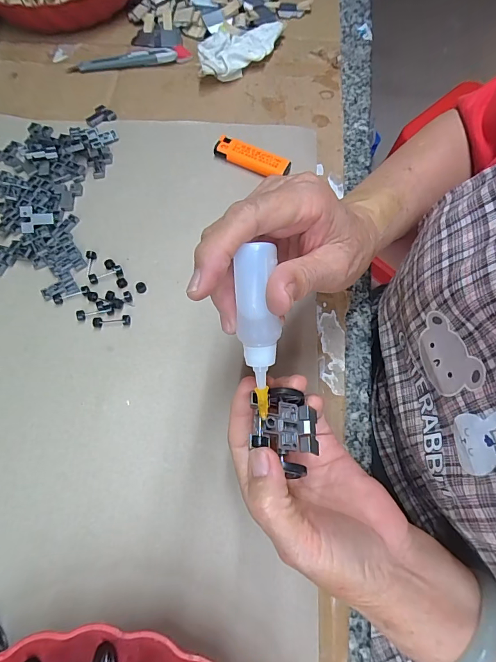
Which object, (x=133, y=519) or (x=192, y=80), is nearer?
(x=133, y=519)

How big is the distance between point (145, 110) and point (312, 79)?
204 millimetres

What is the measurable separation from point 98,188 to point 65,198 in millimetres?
35

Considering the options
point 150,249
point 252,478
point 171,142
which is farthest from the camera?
point 171,142

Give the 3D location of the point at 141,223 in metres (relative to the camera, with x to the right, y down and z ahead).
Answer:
(-0.106, -0.107, 0.365)

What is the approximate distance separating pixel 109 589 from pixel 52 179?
371 mm

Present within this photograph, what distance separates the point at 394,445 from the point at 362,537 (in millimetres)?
135

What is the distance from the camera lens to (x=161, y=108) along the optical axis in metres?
0.42

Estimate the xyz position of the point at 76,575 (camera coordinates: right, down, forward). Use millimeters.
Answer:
(-116, 166, 247)

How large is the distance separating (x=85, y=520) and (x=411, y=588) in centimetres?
21.4

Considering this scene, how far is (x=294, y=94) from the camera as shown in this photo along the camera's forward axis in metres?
0.43

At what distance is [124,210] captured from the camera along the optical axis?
0.37 metres

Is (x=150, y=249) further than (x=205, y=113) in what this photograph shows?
No

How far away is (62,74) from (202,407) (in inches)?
17.86

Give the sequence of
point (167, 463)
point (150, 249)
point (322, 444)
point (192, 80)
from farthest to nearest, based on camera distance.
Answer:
point (192, 80), point (150, 249), point (167, 463), point (322, 444)

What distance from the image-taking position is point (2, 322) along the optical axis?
0.33 metres

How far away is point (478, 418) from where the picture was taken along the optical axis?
19.8 cm

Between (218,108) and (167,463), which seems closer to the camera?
(167,463)

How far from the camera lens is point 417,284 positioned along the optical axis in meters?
0.24

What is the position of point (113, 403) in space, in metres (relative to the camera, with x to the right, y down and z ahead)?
(-0.107, 0.058, 0.292)

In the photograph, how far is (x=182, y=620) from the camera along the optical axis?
0.24 metres

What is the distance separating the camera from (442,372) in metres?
0.22

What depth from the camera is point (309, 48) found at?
0.47 metres
